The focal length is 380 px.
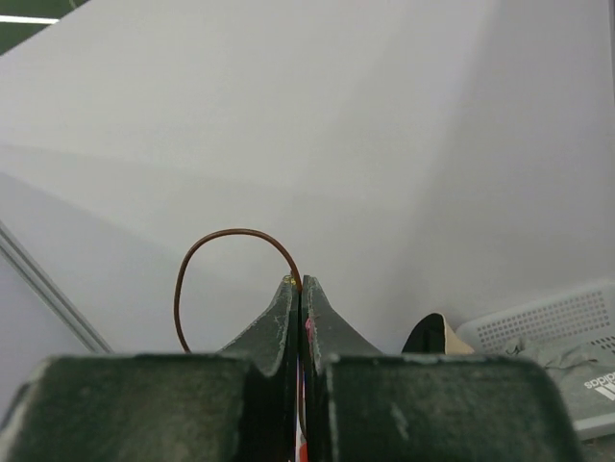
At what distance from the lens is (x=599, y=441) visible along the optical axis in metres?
0.61

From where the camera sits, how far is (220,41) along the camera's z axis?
2.006 ft

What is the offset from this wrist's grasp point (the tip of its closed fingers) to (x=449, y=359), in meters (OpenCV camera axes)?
(0.015, -0.009, -0.115)

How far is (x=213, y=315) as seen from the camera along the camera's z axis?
886 mm

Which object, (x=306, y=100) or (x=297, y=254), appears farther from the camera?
(x=297, y=254)

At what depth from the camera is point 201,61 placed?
2.060 ft

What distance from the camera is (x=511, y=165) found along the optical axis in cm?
65.5

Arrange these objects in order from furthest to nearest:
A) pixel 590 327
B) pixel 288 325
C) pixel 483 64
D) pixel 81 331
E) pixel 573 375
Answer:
pixel 81 331
pixel 590 327
pixel 573 375
pixel 483 64
pixel 288 325

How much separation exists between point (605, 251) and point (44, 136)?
1101mm

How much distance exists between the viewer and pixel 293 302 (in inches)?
4.44

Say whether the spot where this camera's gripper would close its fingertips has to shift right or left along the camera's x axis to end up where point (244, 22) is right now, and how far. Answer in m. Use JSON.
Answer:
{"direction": "left", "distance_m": 0.096}

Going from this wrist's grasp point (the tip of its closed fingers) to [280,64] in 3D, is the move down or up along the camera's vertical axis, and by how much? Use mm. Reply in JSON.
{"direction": "up", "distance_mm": 298}

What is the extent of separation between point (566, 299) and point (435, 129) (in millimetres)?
454

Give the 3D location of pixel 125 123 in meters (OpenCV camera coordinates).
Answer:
(-0.333, -0.200, 0.689)

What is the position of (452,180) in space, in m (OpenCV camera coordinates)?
(0.265, -0.093, 0.679)

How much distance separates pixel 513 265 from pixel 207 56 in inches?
27.37

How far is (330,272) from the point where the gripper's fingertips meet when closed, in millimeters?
656

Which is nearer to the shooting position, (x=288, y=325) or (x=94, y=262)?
(x=288, y=325)

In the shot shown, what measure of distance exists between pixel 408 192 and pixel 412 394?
2.290ft

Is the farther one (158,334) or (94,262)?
(158,334)

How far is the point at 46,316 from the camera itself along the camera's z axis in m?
0.87

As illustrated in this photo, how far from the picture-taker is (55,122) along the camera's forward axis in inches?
27.56

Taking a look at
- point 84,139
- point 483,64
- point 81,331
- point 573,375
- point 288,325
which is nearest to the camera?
point 288,325

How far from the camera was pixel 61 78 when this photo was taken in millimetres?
661

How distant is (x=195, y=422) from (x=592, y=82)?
2.482ft

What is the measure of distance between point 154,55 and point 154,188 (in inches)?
9.62

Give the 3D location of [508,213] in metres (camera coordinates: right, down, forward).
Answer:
(0.380, -0.035, 0.698)
